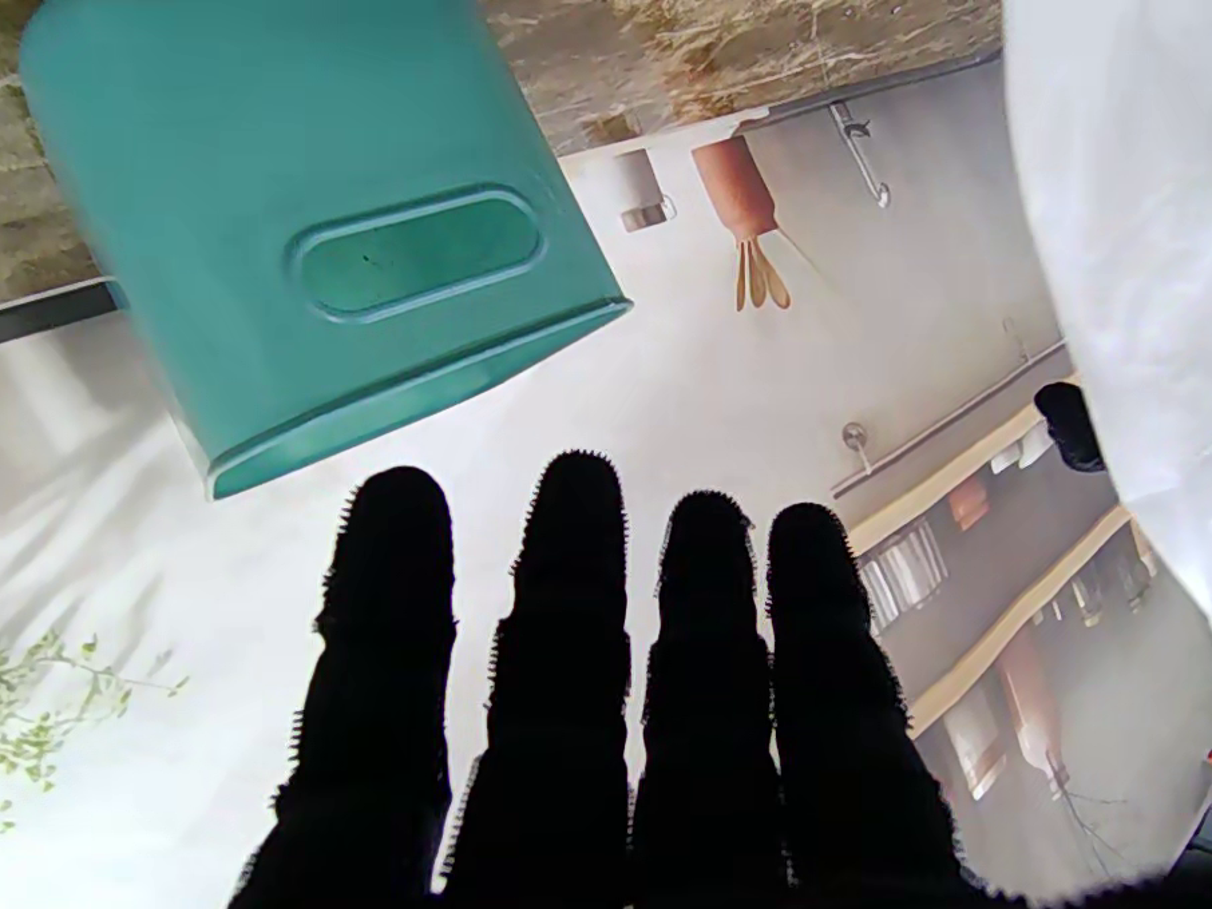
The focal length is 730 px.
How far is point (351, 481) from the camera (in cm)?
56.3
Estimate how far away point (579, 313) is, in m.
0.259
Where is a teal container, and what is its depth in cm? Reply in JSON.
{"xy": [313, 185], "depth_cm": 22.0}
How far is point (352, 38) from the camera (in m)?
0.236
